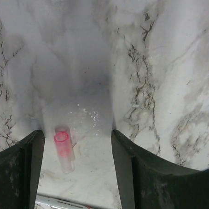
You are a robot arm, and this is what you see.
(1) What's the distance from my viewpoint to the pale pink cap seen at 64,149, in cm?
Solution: Approximately 16.3 cm.
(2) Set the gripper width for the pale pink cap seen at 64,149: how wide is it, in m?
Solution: Approximately 0.014 m.
